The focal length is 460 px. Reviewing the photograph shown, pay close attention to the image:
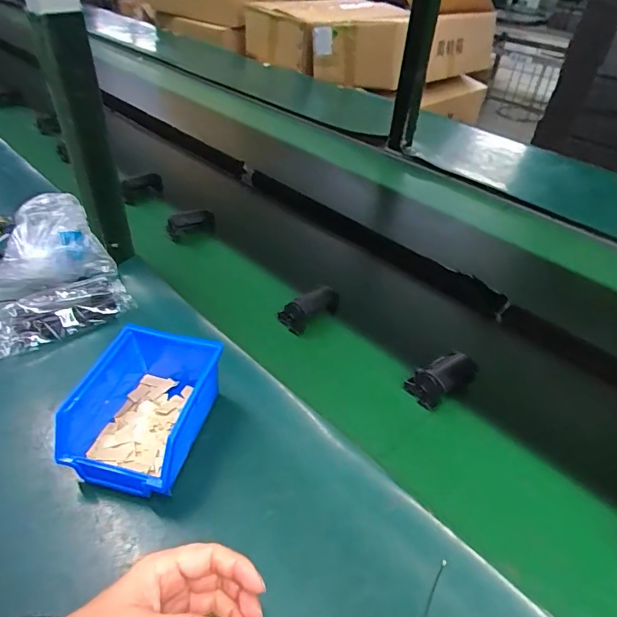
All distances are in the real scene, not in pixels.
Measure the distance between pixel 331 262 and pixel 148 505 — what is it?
0.462 meters

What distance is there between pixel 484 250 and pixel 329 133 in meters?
0.536

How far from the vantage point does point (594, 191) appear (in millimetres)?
945

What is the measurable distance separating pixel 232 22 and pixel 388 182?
1157mm

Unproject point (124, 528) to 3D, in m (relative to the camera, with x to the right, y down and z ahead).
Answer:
(-0.159, 0.190, 0.399)

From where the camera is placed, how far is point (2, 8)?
1939 mm

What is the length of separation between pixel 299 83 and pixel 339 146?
0.553 meters

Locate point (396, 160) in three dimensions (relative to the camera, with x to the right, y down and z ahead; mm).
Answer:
(195, -331, 1034)

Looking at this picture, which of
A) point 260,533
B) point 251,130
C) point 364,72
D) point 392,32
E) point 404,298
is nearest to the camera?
point 260,533

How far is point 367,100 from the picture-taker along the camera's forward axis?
1.442m

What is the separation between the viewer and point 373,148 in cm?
106.3

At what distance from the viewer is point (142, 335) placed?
0.480 meters

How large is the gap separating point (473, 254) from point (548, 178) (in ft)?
1.141

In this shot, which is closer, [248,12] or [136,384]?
[136,384]

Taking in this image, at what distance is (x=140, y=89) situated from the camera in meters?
1.375

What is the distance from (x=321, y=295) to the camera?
1.931ft

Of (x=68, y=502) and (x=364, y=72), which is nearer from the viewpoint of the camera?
(x=68, y=502)

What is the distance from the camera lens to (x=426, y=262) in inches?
28.95

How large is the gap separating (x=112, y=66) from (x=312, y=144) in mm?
812

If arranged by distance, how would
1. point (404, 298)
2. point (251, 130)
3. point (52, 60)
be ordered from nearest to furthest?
1. point (52, 60)
2. point (404, 298)
3. point (251, 130)

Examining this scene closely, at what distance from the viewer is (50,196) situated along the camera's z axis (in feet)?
1.986

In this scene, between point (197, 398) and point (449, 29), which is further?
point (449, 29)

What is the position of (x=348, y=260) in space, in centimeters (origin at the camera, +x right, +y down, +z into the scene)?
(6.5, -7.8, 75.8)
